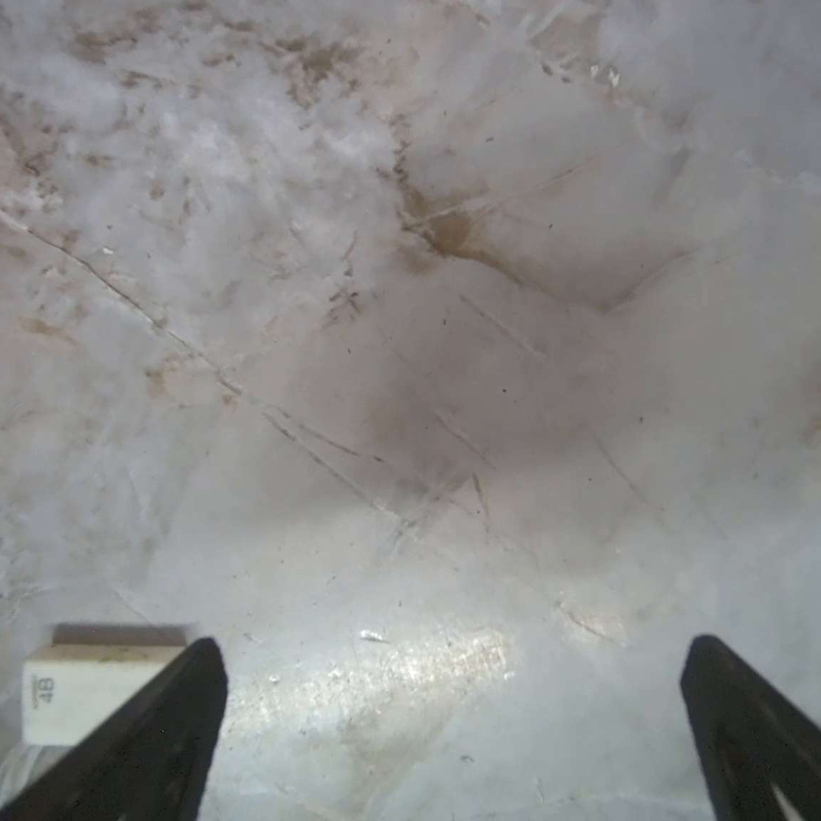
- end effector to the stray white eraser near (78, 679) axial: 27 mm
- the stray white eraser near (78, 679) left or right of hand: left
